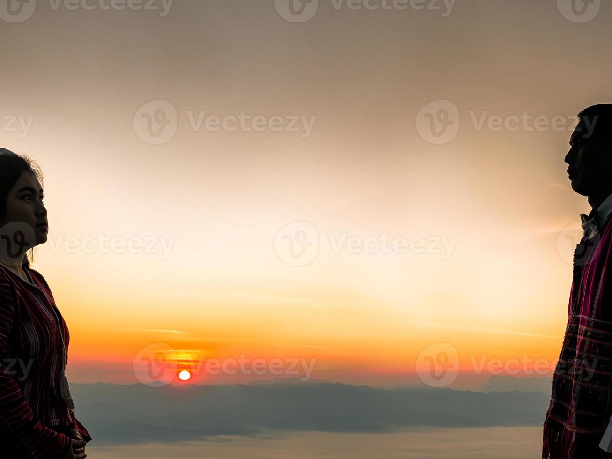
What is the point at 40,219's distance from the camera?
162cm

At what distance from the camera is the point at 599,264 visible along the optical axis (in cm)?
163

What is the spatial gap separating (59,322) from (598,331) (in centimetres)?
119

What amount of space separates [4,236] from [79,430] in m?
0.47

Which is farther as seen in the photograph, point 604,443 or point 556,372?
point 556,372

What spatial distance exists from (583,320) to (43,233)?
122cm

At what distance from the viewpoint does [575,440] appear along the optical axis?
61.5 inches

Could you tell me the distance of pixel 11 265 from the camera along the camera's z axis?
160 centimetres

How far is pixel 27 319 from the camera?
60.2 inches

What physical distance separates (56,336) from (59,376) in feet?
0.29

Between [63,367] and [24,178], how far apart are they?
426 millimetres

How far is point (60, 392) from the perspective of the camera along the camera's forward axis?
1.60 meters

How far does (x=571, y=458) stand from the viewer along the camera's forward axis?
1.56 metres

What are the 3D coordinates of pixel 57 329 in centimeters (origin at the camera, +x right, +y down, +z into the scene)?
(-54, 22, 161)

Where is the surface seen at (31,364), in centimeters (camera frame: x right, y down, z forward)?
(-56, 28, 151)

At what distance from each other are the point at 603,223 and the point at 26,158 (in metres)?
1.33

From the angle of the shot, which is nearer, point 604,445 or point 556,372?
point 604,445

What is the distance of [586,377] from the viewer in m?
1.58

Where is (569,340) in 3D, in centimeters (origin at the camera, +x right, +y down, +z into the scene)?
(62, 26, 172)

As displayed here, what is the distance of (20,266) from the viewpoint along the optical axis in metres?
1.64

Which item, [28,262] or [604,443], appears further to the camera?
[28,262]
